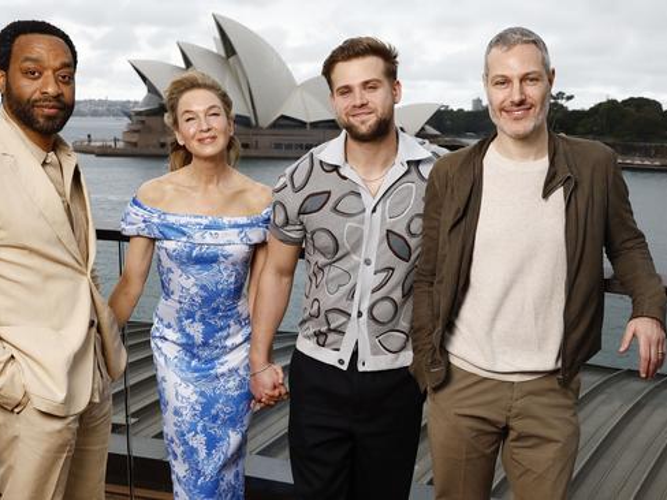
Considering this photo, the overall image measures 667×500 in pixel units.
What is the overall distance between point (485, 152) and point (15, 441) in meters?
1.18

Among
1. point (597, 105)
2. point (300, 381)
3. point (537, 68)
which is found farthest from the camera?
point (597, 105)

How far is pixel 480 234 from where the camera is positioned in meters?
1.62

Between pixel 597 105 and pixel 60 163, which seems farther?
pixel 597 105

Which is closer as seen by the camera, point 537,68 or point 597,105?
point 537,68

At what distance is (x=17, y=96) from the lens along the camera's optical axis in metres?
1.60

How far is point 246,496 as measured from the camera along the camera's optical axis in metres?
2.51

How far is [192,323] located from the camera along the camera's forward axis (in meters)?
2.00

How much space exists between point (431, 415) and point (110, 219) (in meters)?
1.21

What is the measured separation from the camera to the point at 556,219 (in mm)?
1583

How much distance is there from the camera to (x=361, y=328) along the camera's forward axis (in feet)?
5.82

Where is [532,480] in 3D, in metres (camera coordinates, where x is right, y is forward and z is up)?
(0.43, 1.65, -0.50)

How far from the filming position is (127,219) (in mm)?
2006

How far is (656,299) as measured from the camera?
160 centimetres

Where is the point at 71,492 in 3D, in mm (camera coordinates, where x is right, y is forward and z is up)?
(-632, 1829, -586)

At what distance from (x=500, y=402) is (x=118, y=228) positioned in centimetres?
121

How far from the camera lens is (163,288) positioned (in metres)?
2.02

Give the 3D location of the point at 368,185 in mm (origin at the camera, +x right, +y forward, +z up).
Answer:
(82, 1783, 153)

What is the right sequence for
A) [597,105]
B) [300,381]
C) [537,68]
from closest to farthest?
[537,68], [300,381], [597,105]

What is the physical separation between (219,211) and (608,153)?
3.20 feet

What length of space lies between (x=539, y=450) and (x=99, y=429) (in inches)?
39.7

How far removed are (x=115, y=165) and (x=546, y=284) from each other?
6398cm
